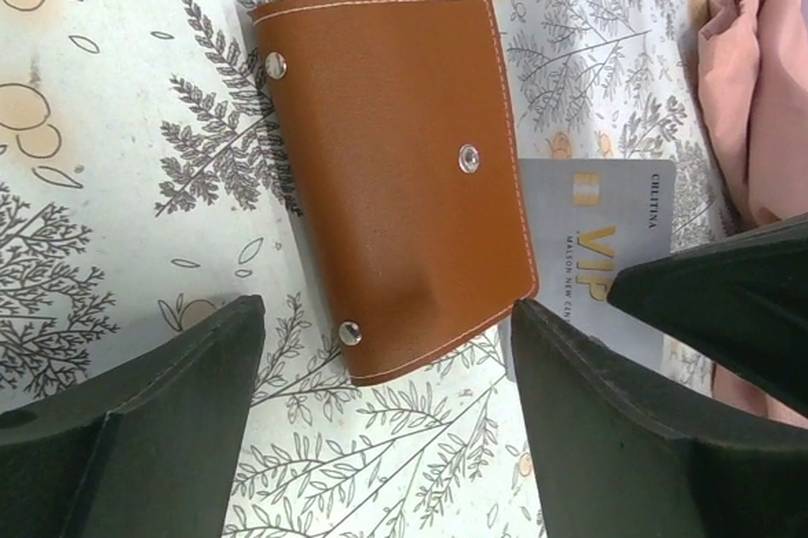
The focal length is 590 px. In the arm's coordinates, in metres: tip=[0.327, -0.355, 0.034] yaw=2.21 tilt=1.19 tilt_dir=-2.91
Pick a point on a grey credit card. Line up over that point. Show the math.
Grey credit card: at (598, 202)
Where the gripper would land: (355, 308)
Offset right in the picture ~ 0.080 m
Offset up in the picture ~ 0.035 m
Picture right, in the arm's axes = (cos(yaw), sin(yaw)) = (cos(2.21), sin(2.21)) = (-0.597, 0.803)
Picture up, in the arm's axes = (-sin(yaw), cos(yaw)) = (-0.803, -0.597)
Move = offset right * picture right + offset up * picture up = 0.080 * (-0.597, 0.803) + 0.035 * (-0.803, -0.597) = (-0.076, 0.043) m
New position = tip + move = (0.327, -0.355) + (-0.076, 0.043) = (0.251, -0.312) m
Length of the move = sqrt((-0.076)**2 + 0.043**2) = 0.087 m
Lined up before the move (within 0.02 m)? 0.087 >= 0.02, so no
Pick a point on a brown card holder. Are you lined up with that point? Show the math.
Brown card holder: at (383, 58)
Where the gripper would land: (355, 308)
Offset right in the picture ~ 0.000 m
Offset up in the picture ~ 0.067 m
Picture right, in the arm's axes = (cos(yaw), sin(yaw)) = (cos(2.21), sin(2.21)) = (-0.597, 0.803)
Picture up, in the arm's axes = (-sin(yaw), cos(yaw)) = (-0.803, -0.597)
Move = offset right * picture right + offset up * picture up = 0.000 * (-0.597, 0.803) + 0.067 * (-0.803, -0.597) = (-0.054, -0.040) m
New position = tip + move = (0.327, -0.355) + (-0.054, -0.040) = (0.273, -0.395) m
Length of the move = sqrt((-0.054)**2 + (-0.040)**2) = 0.067 m
Lined up (within 0.02 m)? 0.067 >= 0.02, so no
